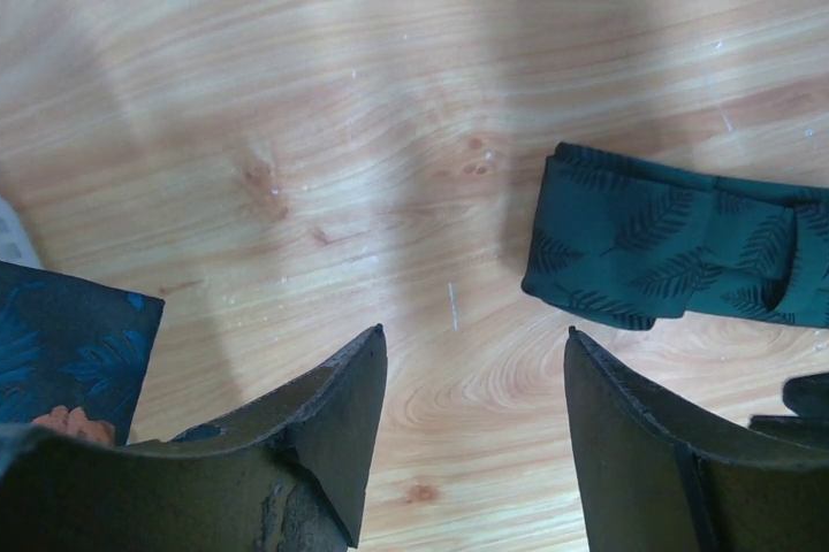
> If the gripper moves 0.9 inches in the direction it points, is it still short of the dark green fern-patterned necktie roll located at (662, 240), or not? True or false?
true
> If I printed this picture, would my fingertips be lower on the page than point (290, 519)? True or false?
false
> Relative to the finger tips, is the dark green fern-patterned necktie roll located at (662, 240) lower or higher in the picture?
higher
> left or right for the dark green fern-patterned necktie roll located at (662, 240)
right
